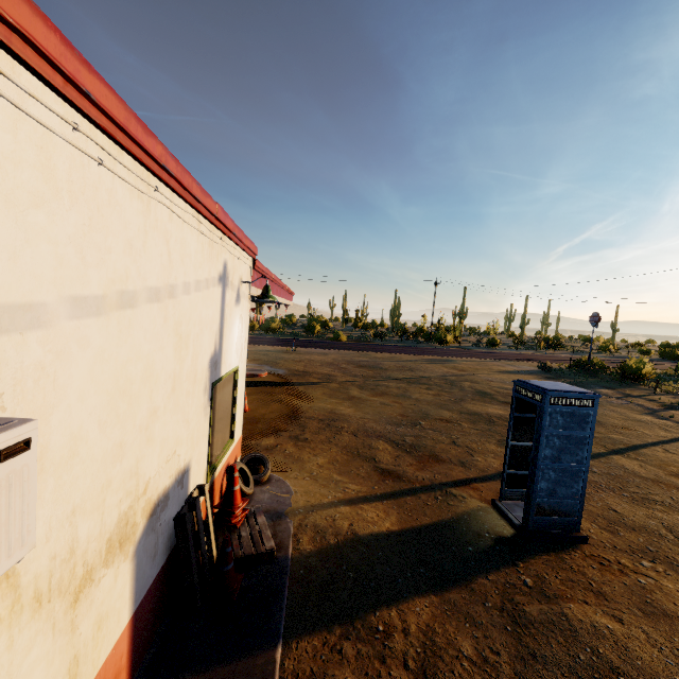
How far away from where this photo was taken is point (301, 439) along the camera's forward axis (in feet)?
32.4

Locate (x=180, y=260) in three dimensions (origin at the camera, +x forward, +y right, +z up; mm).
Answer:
(3648, -1705, 849)

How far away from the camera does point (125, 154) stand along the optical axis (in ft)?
8.21

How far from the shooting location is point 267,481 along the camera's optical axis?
739cm

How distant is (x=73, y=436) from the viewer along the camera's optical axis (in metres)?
2.18

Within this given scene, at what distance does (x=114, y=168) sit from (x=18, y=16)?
3.05ft

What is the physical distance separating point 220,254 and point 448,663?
231 inches

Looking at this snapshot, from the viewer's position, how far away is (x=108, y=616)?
2773 millimetres

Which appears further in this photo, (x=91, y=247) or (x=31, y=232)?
(x=91, y=247)

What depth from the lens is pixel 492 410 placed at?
1447 centimetres

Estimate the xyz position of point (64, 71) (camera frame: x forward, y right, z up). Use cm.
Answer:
(177, -143, 139)

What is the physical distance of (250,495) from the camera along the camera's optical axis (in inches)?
266

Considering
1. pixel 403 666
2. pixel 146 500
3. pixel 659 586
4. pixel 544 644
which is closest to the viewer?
pixel 146 500

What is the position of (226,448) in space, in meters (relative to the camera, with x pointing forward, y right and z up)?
(6.47, -2.15, -2.07)

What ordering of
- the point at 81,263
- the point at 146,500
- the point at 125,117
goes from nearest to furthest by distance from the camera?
the point at 81,263 < the point at 125,117 < the point at 146,500

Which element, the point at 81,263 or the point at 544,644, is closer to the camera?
the point at 81,263

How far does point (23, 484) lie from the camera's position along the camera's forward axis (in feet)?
4.28

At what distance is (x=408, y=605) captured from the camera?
4.48m

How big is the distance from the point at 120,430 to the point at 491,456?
9.63m

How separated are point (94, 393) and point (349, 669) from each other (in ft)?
12.6

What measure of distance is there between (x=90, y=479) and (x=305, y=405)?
1120cm

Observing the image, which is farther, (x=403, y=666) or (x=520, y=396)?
(x=520, y=396)

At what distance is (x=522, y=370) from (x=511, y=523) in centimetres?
2181
